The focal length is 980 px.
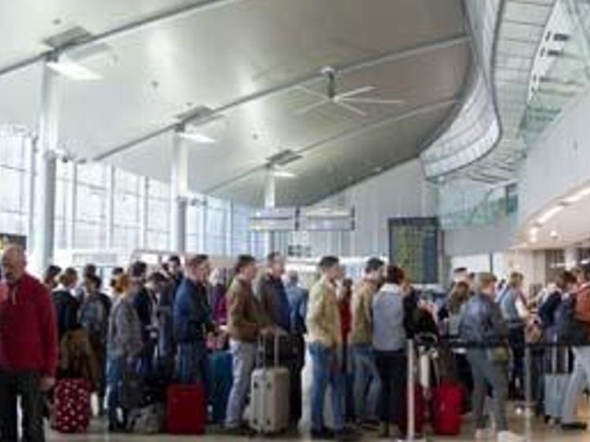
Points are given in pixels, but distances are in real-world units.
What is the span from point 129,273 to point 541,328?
459cm

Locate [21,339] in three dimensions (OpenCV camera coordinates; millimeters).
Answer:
(-1729, 749, 6310)

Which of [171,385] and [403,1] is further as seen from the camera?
[403,1]

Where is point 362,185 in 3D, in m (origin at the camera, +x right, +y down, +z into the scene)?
(3.20, -1.65, 46.11)

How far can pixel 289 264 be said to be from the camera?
2366 centimetres

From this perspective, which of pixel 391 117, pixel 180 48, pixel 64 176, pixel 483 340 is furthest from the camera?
pixel 391 117

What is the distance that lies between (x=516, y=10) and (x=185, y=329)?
7354 millimetres

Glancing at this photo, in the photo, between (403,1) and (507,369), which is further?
(403,1)

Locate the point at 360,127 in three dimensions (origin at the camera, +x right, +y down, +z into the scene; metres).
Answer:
(2.04, -2.94, 30.58)

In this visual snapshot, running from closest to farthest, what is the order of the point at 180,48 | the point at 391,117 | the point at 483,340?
the point at 483,340, the point at 180,48, the point at 391,117

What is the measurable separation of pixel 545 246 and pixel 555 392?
2504cm

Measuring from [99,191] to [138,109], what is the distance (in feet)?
19.6

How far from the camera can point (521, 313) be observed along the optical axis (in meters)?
11.6

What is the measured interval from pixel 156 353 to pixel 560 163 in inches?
346

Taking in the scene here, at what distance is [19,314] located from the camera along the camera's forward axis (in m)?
6.35

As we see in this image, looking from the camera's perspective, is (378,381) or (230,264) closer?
(378,381)

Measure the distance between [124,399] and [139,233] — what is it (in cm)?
1892

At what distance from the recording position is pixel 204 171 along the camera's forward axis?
95.8 ft

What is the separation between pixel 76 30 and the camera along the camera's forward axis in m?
15.0

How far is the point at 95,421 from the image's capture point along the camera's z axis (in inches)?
400

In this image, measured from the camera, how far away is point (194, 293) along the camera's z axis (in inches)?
360

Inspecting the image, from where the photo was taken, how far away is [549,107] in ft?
54.5

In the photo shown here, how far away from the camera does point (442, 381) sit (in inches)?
385
